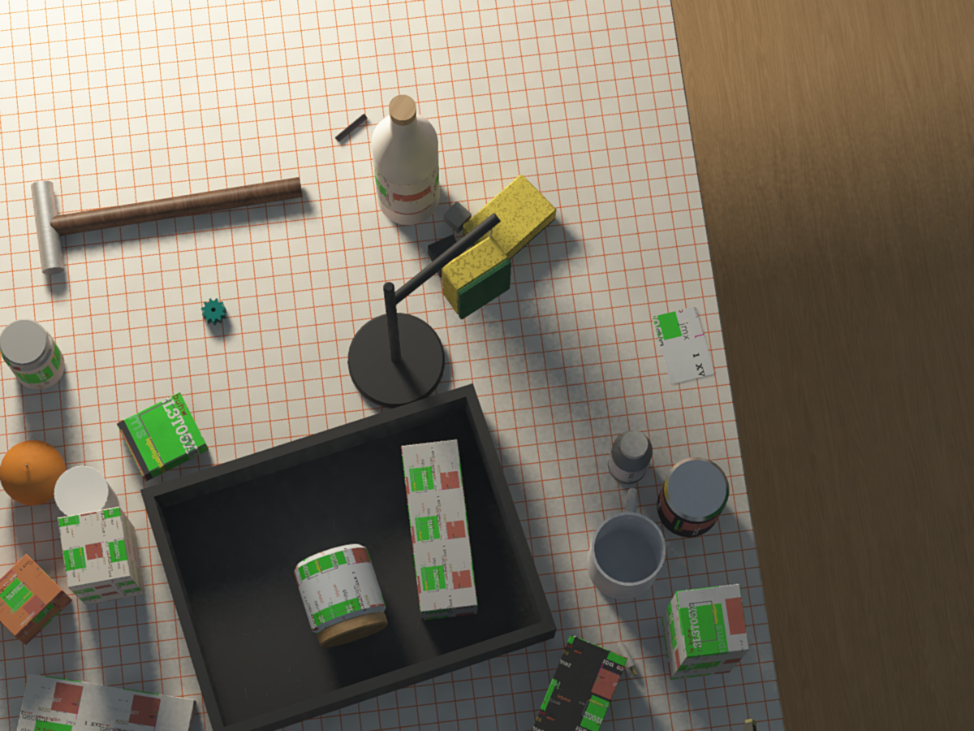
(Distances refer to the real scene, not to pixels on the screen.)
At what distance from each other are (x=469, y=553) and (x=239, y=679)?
30.4 centimetres

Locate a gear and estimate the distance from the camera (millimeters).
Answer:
(212,314), 2831 millimeters

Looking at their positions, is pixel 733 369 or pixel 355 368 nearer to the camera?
pixel 355 368

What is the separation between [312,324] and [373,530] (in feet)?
0.86

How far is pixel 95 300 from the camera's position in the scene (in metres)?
2.85

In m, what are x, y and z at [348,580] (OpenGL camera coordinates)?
(-0.156, -0.241, -2.681)

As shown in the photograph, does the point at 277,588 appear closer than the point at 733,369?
Yes

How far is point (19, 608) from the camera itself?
2.68 m

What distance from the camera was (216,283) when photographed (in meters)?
2.86

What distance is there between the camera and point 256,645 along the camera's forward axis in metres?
2.75

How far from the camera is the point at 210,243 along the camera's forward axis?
2.87 metres

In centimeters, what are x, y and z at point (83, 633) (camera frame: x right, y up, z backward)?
(-46.6, -30.9, -275.2)

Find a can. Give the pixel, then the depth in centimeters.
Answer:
[692,497], 268.7 centimeters

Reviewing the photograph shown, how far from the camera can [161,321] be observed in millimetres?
2846

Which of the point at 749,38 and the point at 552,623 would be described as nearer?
the point at 552,623

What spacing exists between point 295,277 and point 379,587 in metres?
0.40

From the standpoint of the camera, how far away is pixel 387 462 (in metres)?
2.80

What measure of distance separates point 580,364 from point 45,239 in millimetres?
654

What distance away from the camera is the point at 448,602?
2.69 metres
